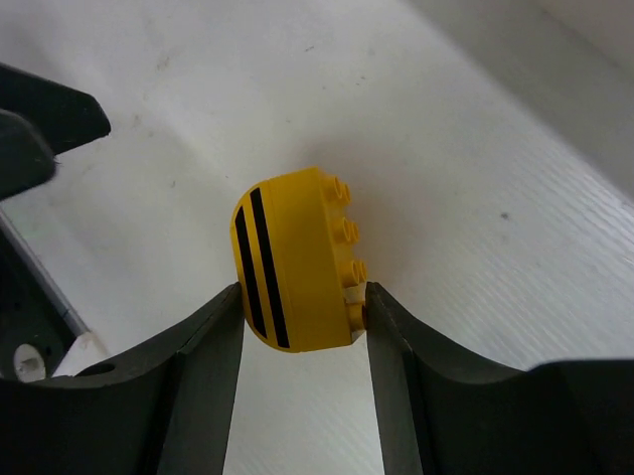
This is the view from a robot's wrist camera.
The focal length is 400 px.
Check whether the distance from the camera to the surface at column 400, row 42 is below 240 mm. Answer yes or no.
Yes.

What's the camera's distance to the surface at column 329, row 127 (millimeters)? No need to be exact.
Approx. 173 mm.

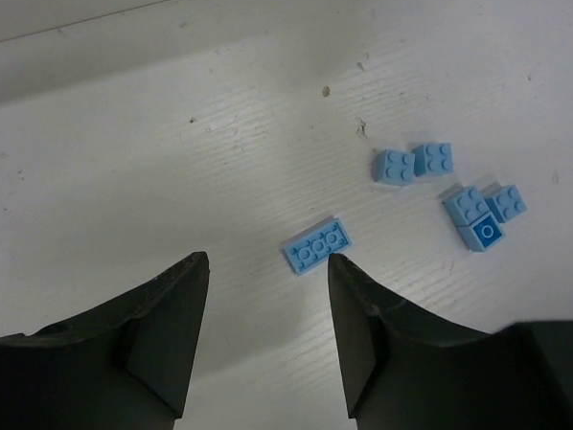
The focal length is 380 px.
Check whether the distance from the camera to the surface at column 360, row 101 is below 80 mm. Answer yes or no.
No.

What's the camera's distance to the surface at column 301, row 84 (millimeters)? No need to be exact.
Approx. 194 mm.

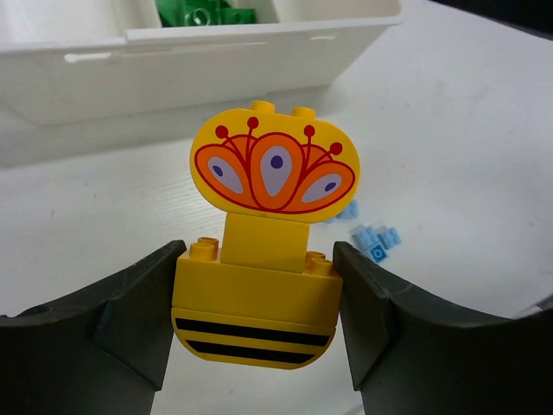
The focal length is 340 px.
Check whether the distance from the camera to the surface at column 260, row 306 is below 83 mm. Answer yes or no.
No.

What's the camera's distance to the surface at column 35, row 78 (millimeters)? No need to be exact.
Approx. 189 mm.

